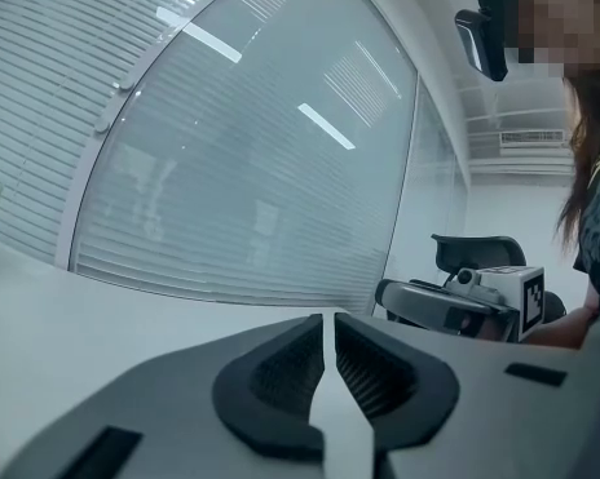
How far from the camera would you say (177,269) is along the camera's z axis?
415mm

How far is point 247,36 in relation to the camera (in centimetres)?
37.0

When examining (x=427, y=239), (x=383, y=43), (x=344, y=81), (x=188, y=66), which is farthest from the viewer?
(x=427, y=239)

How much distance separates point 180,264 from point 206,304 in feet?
0.35

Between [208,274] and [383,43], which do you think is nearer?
[208,274]

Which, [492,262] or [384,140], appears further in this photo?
[384,140]

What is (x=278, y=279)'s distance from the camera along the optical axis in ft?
1.92

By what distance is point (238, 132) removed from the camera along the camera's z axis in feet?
1.43

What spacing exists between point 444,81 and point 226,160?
231.3 cm

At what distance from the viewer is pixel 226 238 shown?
0.47 m

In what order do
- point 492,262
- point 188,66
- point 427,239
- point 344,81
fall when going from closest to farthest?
point 188,66
point 492,262
point 344,81
point 427,239

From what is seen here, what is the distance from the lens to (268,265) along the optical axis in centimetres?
55.8

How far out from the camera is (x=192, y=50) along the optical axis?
31.2cm

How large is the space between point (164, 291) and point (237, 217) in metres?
0.24

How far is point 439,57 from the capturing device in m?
1.20

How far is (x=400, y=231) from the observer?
3.209ft

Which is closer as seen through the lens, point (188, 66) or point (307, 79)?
point (188, 66)

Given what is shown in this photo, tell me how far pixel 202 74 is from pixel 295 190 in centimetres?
39.7

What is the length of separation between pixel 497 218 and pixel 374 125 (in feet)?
9.15

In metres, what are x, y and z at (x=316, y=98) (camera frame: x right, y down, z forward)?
(0.045, -0.464, 0.543)

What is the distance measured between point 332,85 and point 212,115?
458 millimetres

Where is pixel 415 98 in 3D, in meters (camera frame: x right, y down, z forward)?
(0.758, -0.927, 0.953)

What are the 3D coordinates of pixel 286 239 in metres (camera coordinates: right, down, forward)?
(-0.040, 0.000, 0.578)
